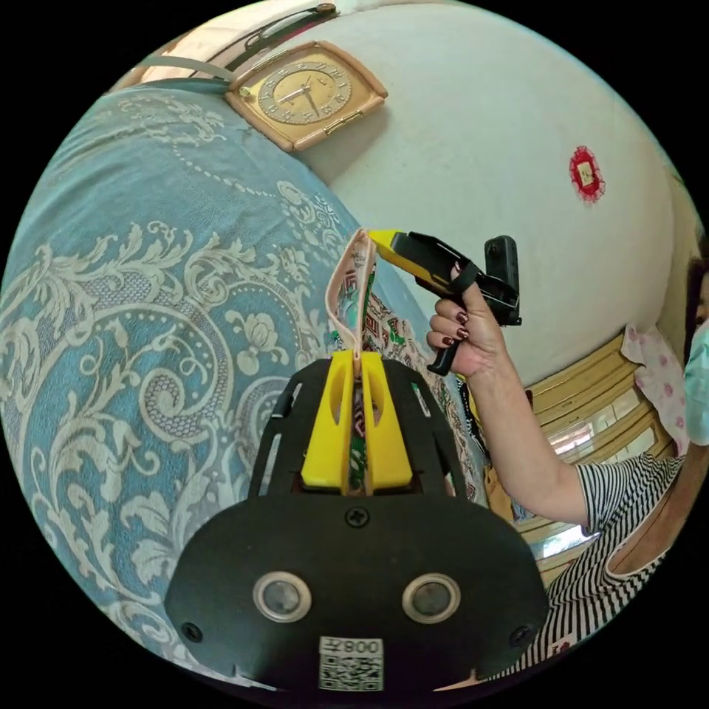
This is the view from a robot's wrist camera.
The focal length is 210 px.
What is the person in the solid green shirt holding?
The shirt is black-and-white striped; they hold a gripper.
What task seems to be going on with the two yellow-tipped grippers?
Handling a piece of patterned fabric
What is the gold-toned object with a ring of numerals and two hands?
It is an analog clock with a squarish frame.
Tell me how far into the scene the spot @ (383,325) sits, measured from the camera. Measure in meters.
0.435 m.
Estimate the camera's range to the spot at pixel (377,296). Measure in meters.
0.497 m.
Say the depth of the spot at pixel (233,275). Measure in meters.
0.172 m.
